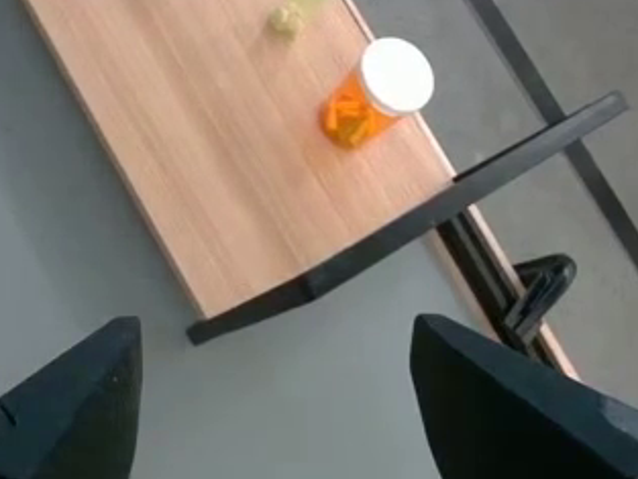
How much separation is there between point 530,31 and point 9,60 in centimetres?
158.9

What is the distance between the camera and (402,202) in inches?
17.04

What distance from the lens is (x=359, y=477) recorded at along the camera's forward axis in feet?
1.392

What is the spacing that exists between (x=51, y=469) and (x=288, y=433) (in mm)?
363

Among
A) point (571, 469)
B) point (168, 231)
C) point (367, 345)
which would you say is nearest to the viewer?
point (571, 469)

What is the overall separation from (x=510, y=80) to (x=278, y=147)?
139.5cm

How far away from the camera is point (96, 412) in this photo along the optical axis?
7.6cm

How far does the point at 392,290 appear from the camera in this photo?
0.464 m

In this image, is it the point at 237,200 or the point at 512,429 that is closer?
the point at 512,429

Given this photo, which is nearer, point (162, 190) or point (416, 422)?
point (162, 190)

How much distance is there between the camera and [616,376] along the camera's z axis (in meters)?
1.601

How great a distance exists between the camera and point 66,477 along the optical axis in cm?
6.6

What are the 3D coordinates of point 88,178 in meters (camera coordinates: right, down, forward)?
(-0.143, -0.038, 0.397)

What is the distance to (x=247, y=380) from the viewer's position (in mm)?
409

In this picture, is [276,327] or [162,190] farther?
[276,327]

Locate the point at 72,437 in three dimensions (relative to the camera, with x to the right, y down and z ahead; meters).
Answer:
(-0.026, 0.021, 0.068)

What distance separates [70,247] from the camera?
382 mm

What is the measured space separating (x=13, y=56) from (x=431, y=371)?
38.4cm

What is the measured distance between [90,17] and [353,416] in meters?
0.296

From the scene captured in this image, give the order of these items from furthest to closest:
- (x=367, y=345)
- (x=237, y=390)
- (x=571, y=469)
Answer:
(x=367, y=345) → (x=237, y=390) → (x=571, y=469)

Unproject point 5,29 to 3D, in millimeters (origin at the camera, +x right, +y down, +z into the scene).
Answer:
(-199, -134, 397)

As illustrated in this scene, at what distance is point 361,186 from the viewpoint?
425mm

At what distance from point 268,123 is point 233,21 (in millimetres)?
71
